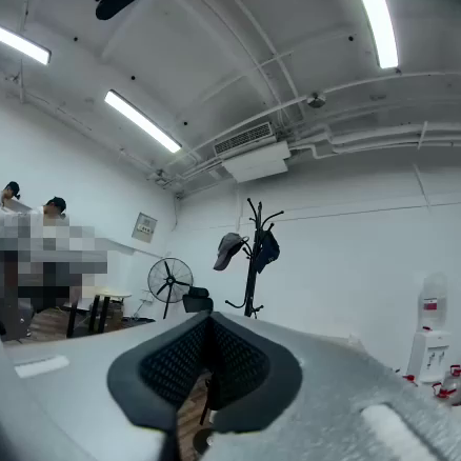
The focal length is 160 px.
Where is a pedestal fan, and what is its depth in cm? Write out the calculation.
Position in the image: (171, 278)
Endpoints: (154, 296), (184, 263)
Size in pixels = sqrt((184 - 154)^2 + (296 - 263)^2) = 45 px
Physical size: about 74.5 cm
Distance = focal length * physical size / size in pixels = 160 * 74.5 / 45 = 264.9 cm
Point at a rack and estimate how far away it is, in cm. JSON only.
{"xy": [253, 252], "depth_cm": 96.2}
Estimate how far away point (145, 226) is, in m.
3.127
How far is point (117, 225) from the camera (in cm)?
269.9
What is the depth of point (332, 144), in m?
1.401
